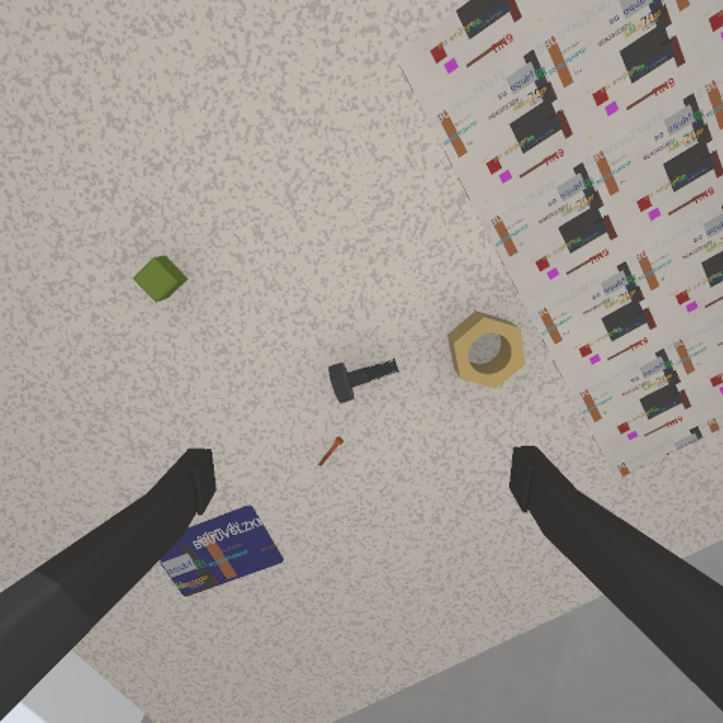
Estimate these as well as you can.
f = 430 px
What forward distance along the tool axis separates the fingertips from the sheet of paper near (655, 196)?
12.8 centimeters
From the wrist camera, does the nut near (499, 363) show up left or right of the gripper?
right
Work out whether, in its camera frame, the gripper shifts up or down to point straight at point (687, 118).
up
